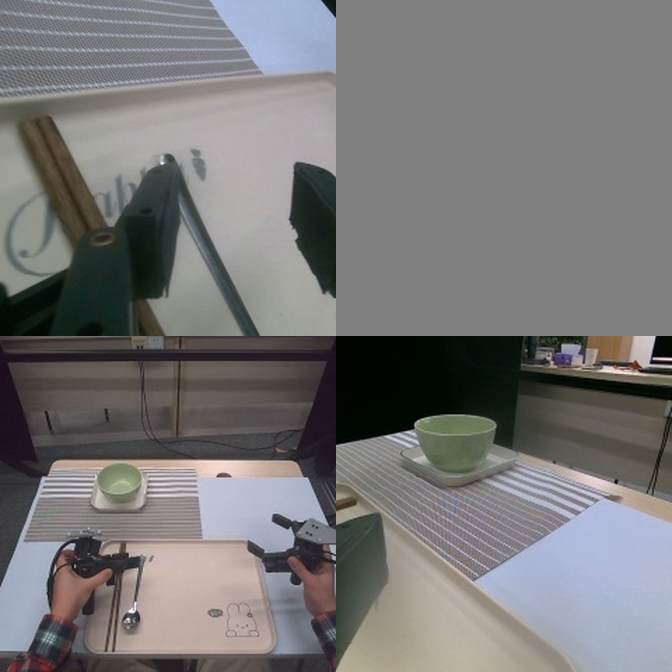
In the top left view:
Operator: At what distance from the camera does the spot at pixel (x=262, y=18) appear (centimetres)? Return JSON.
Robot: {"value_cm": 32.8}
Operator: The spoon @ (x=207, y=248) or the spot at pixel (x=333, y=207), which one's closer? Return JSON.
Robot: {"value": "spot at pixel (x=333, y=207)"}
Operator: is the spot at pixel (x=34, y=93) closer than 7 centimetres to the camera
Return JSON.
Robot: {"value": false}
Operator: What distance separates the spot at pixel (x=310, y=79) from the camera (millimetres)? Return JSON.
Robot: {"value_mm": 286}
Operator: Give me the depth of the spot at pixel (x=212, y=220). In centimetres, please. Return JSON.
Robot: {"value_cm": 15.3}
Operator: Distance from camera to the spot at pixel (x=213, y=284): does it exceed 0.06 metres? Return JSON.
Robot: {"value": true}
